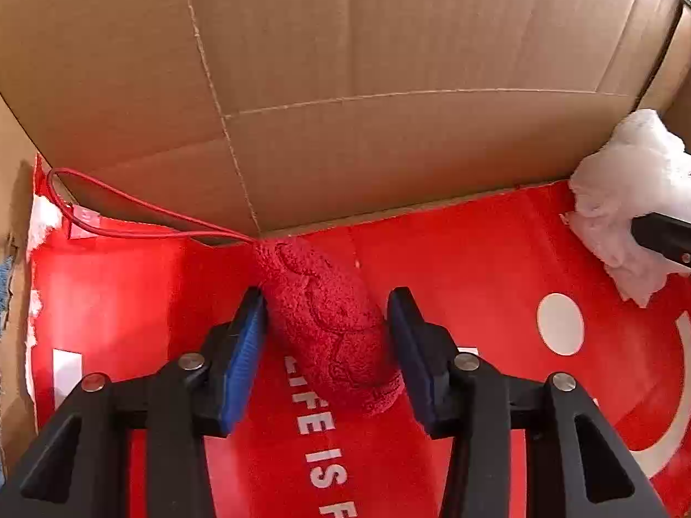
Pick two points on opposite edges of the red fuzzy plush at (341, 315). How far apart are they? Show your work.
Real span ~ 3.3 cm
Endpoints: (286, 347), (371, 298)
Span in the image = sqrt((371 - 286)**2 + (347 - 298)**2) = 98 px
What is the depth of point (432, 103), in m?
0.105
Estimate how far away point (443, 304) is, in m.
0.126
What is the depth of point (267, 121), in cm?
9.9
